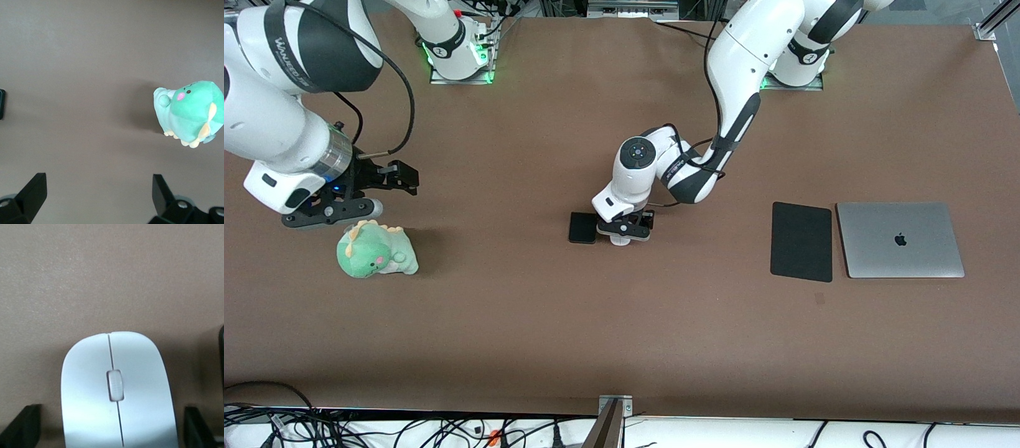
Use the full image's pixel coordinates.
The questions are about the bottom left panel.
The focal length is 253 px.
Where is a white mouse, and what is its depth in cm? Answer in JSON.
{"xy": [115, 410], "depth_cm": 13.1}
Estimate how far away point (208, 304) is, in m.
0.158
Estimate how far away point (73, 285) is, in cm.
15.0
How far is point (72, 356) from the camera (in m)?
0.135
